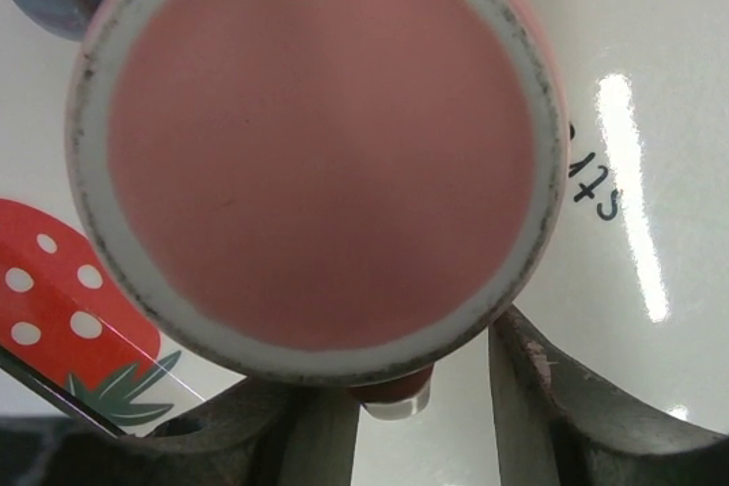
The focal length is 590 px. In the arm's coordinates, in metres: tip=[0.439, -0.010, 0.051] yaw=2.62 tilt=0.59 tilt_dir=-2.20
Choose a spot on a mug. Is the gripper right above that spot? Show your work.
Mug: pixel (316, 116)
Where the gripper would land: (417, 265)
Gap right in the picture ≈ -0.015 m
Gap up in the picture ≈ 0.055 m
Picture right, in the arm's axes = (cos(yaw), sin(yaw)) = (cos(2.62), sin(2.62)) = (-0.867, 0.498)
Picture up, in the arm's axes = (-sin(yaw), cos(yaw)) = (-0.498, -0.867)
Move = gap right × picture right + gap up × picture up = -0.015 × (-0.867, 0.498) + 0.055 × (-0.498, -0.867) = (-0.014, -0.055) m
Goal = tip + move = (0.439, -0.010) + (-0.014, -0.055) = (0.425, -0.065) m
Length of the move = √((-0.014)² + (-0.055)²) = 0.057 m
Lined up (within 0.02 m)? 0.057 ≥ 0.02, so no
